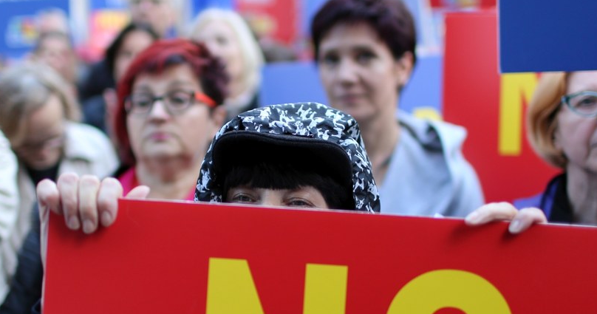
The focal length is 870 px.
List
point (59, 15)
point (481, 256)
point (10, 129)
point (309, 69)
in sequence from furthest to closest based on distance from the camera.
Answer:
point (59, 15), point (309, 69), point (10, 129), point (481, 256)

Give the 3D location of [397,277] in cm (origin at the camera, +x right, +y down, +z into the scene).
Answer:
(18, 22, 160)

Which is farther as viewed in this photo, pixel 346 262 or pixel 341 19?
pixel 341 19

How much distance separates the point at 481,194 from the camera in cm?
317

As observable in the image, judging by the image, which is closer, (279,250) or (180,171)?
(279,250)

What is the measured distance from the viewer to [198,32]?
203 inches

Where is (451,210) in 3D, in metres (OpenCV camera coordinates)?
(0.53, 0.19, 3.08)

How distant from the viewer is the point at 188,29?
5662 millimetres

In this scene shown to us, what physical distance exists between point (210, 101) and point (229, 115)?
1451mm

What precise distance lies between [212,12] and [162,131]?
2.39 meters

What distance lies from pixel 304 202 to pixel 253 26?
17.7 feet

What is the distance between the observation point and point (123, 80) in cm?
308

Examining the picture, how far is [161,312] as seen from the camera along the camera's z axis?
164 cm

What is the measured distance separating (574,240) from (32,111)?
2620mm

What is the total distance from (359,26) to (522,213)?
71.6 inches

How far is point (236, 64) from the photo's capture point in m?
5.05

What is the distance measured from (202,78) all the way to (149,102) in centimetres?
21

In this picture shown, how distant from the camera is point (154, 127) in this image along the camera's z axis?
2.96m

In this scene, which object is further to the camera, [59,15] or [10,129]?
[59,15]

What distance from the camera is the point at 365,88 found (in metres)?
3.25

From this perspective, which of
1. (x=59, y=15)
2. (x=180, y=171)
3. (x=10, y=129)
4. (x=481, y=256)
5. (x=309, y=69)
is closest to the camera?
(x=481, y=256)

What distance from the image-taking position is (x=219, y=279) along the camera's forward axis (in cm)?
164

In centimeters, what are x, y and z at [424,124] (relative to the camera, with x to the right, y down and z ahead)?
(48, -12, 334)
